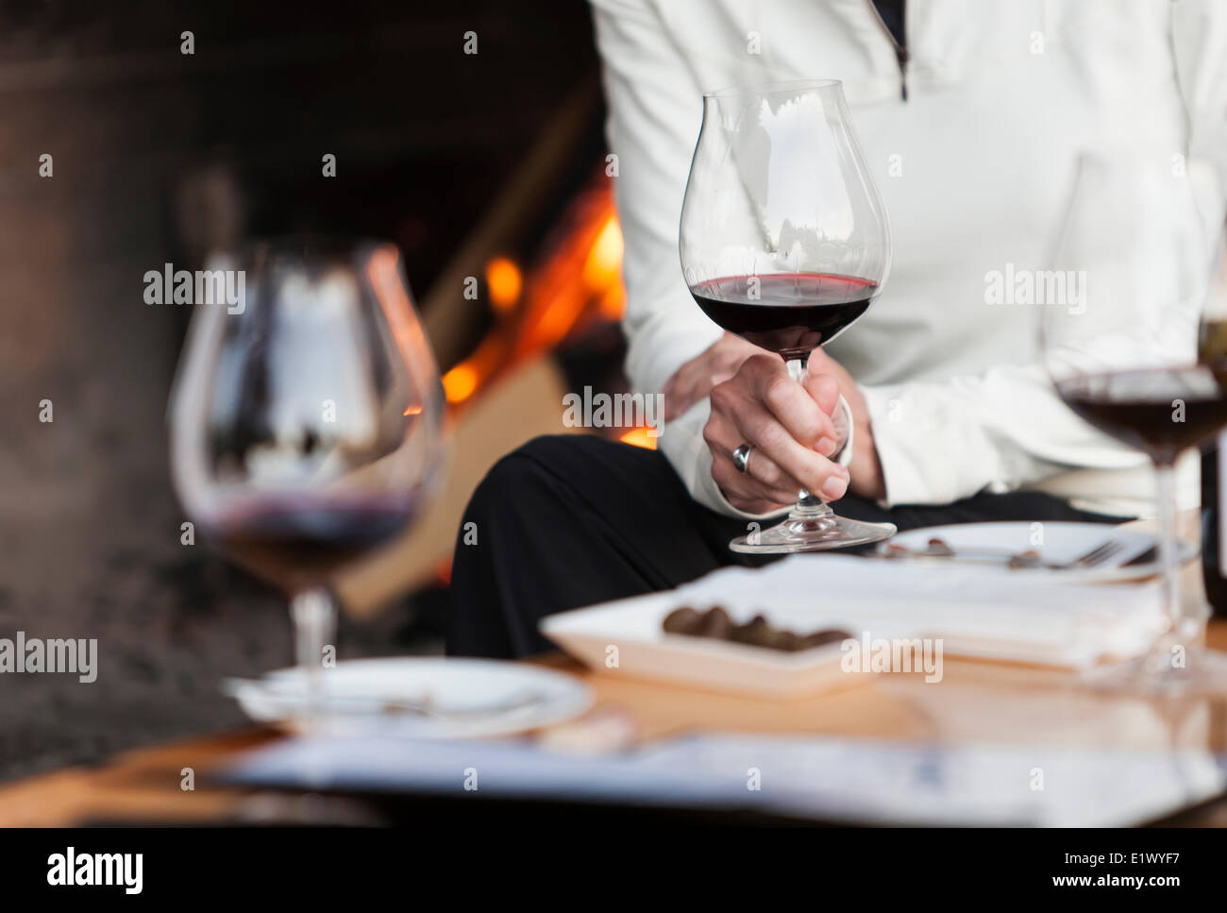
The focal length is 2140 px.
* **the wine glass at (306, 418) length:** 179 mm
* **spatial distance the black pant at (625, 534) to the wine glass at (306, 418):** 636 mm
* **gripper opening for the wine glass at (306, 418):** 102 mm
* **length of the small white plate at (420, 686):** 151 mm
